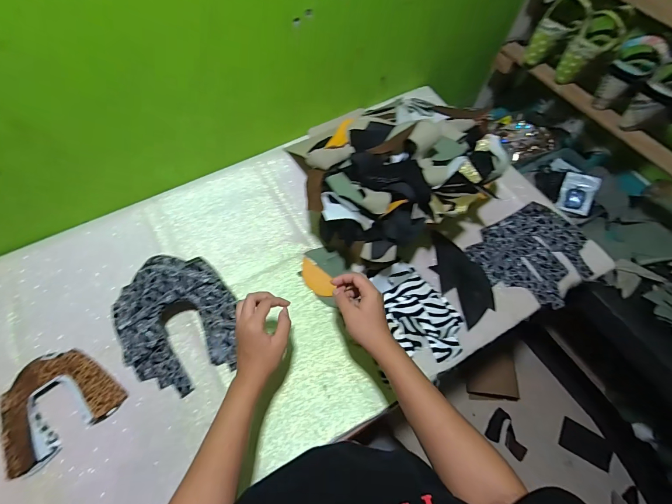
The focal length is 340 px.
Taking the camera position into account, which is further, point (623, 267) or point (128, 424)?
point (623, 267)

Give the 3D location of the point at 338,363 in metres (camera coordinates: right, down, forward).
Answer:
(0.004, 0.193, 0.583)

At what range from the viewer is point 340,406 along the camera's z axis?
21.74 inches

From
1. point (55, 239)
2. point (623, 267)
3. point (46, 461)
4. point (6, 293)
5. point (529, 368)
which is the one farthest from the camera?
point (529, 368)

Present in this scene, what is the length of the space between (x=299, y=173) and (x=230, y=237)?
0.713 ft

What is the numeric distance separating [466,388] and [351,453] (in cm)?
113.2

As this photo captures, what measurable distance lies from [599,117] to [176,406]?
1.02 meters

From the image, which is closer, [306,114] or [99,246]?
[99,246]

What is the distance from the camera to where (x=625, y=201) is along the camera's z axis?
860mm

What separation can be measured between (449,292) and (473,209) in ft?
0.71

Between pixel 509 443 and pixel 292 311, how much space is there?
1.06 metres

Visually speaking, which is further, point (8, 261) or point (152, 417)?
point (8, 261)

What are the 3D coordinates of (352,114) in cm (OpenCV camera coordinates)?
(3.9, -34.4, 83.3)

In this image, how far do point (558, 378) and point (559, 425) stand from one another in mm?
181

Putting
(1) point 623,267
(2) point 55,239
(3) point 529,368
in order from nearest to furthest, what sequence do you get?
(2) point 55,239
(1) point 623,267
(3) point 529,368

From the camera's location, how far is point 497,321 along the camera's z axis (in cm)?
63.5

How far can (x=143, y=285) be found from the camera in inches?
20.68

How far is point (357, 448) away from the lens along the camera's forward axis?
1.069 feet

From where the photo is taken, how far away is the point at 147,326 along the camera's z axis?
1.747ft

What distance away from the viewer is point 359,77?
2.577 feet

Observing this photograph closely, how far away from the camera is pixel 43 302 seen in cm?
59.4

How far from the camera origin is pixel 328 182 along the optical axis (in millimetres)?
567

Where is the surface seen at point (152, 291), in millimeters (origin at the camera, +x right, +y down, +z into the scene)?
(-296, 64, 530)
